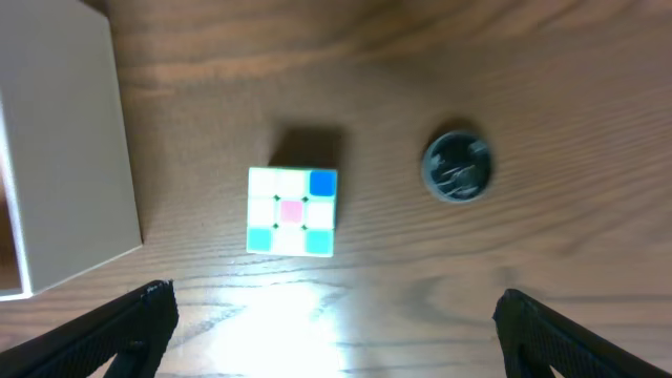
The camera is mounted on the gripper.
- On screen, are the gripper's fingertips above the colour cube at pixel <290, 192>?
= no
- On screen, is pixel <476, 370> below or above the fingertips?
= below
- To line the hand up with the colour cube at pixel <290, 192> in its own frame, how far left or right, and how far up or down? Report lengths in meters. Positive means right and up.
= [-0.028, -0.022]
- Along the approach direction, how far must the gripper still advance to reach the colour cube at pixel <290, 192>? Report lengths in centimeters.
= 12.5
